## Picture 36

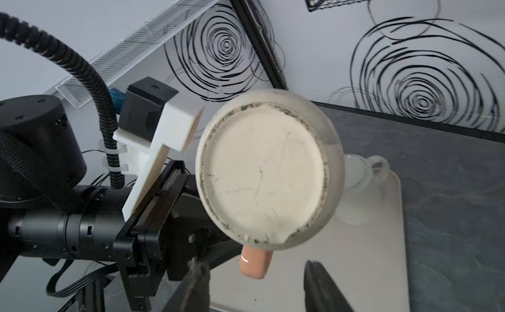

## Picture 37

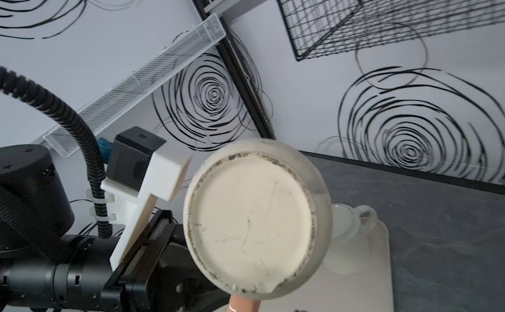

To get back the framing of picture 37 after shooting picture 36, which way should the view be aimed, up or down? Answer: up
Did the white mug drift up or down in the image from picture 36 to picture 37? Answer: down
